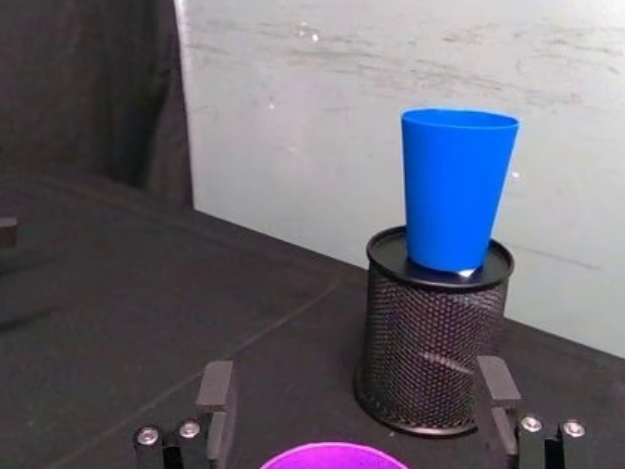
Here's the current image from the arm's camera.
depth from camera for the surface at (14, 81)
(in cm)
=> roughly 82.5 cm
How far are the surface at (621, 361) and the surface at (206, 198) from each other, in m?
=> roughly 0.824 m
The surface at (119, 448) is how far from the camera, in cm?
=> roughly 32.5 cm
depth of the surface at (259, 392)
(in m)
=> roughly 0.375 m
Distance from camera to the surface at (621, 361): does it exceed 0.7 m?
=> nope
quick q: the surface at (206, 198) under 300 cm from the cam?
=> yep
